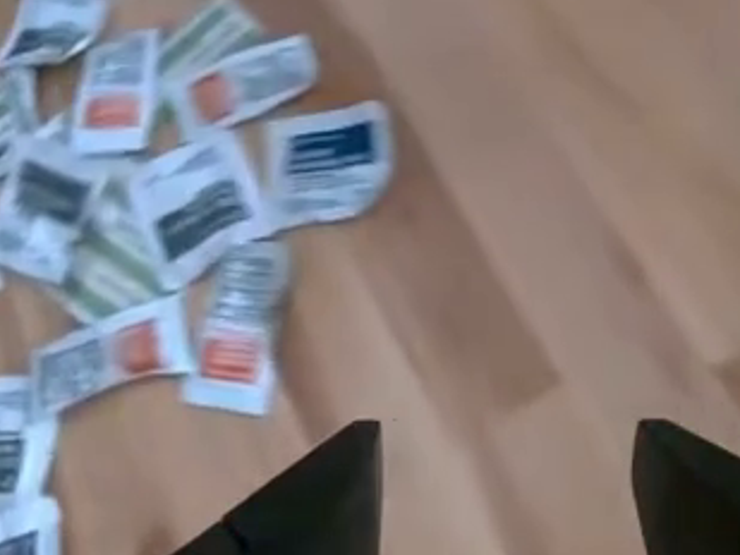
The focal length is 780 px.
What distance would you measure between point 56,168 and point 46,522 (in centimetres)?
14.4

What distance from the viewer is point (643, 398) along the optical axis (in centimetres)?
24.5

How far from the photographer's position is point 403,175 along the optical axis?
0.30 m

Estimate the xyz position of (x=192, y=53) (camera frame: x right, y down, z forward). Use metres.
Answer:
(-0.075, -0.096, 0.346)

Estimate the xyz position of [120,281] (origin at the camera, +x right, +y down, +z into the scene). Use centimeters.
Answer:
(-9.6, 0.2, 31.2)

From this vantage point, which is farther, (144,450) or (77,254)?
(77,254)

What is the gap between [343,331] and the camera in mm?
282

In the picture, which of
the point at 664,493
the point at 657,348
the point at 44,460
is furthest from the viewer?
the point at 44,460

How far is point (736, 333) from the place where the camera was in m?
0.24

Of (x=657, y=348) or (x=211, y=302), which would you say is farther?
(x=211, y=302)

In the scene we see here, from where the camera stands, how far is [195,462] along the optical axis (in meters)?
0.28

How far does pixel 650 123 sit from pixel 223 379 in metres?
0.18

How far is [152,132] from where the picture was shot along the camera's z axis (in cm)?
33.5

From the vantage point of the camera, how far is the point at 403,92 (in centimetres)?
31.2

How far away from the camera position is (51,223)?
32.8 cm

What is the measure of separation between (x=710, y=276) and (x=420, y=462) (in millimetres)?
117

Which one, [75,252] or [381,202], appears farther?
[75,252]

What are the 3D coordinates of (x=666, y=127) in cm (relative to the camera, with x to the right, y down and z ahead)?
(10.9, -5.5, 27.6)

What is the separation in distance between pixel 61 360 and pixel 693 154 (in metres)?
0.25

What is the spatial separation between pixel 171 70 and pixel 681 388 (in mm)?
246

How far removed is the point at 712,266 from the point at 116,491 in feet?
0.74

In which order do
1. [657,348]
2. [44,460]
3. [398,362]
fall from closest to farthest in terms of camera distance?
[657,348] < [398,362] < [44,460]

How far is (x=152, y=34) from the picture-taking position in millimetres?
353
